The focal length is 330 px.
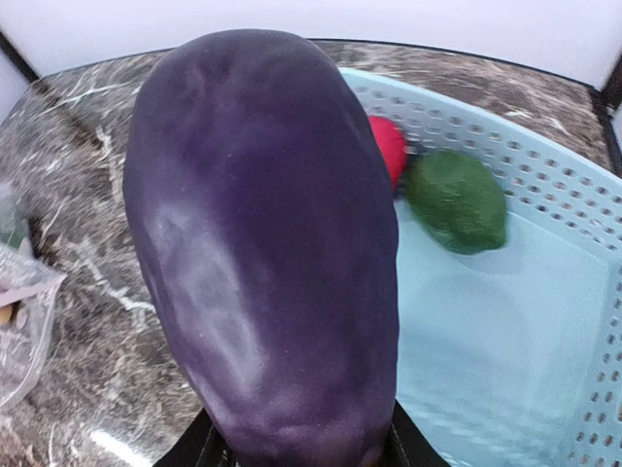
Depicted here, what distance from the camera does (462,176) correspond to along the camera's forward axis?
0.646ft

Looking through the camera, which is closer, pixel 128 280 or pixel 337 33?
pixel 128 280

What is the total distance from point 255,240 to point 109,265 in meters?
0.299

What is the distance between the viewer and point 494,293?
0.217 meters

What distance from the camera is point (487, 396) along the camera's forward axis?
0.188m

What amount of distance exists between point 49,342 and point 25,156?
1.209 ft

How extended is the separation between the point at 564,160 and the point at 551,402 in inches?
6.71

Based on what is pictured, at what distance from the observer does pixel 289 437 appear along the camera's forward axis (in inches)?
2.37

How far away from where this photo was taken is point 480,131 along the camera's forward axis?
0.200 meters

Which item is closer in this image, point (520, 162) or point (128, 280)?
point (520, 162)

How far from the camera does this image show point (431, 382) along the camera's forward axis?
0.201m

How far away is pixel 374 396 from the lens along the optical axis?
0.067 m

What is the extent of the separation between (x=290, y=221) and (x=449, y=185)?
0.559 ft

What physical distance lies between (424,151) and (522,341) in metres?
0.164

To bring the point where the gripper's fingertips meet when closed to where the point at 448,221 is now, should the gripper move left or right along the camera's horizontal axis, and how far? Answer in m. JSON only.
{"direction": "right", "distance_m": 0.093}

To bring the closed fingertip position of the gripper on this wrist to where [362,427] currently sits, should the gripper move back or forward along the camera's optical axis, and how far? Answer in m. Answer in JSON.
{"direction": "back", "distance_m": 0.029}

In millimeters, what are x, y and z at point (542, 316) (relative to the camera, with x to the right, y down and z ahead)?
(181, 62, 200)

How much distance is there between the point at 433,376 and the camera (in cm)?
20.3

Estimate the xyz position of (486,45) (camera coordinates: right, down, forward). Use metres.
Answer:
(0.240, -0.245, 0.339)

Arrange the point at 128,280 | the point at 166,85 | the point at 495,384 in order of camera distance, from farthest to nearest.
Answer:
the point at 128,280 → the point at 495,384 → the point at 166,85

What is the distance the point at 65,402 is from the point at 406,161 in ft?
1.256

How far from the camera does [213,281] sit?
2.26 inches

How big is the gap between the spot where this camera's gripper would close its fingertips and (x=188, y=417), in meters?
0.177

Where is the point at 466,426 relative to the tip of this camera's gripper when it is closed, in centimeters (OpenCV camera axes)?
(11.2, 7.9, 8.9)

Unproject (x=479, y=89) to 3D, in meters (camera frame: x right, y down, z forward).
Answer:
(0.195, -0.159, 0.307)

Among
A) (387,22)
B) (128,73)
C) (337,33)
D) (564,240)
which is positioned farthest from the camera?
(128,73)
